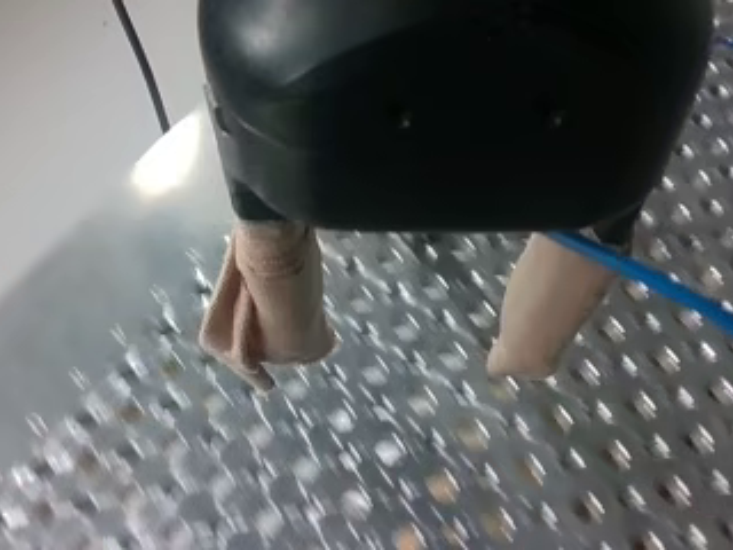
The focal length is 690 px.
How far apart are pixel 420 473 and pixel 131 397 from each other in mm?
102

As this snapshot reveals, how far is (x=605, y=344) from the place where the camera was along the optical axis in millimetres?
242

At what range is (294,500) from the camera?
8.63 inches

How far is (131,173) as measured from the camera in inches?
11.52

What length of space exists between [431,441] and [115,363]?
0.375ft

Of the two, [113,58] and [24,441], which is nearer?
[24,441]

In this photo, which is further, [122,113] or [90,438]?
[122,113]

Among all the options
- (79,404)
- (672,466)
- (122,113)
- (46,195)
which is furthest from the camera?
(122,113)

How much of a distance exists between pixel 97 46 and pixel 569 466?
131.7 cm

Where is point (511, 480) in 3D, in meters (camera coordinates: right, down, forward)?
(0.046, 0.065, 0.219)

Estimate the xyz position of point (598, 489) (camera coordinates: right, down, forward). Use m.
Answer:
(0.073, 0.067, 0.217)

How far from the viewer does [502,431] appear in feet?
0.746

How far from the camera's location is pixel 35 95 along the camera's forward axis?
1.261 metres

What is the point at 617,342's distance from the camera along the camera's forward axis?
242mm

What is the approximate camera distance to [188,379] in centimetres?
24.2

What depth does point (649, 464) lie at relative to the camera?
22.0cm

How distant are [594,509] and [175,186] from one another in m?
0.199

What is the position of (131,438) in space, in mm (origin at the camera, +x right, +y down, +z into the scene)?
(-78, 55, 232)

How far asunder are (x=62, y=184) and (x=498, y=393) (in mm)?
1088

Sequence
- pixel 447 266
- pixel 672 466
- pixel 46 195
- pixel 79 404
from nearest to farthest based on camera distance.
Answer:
pixel 672 466, pixel 79 404, pixel 447 266, pixel 46 195

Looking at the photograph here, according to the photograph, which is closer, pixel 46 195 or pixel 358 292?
pixel 358 292

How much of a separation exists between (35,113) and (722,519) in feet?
4.222

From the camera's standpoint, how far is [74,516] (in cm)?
22.0
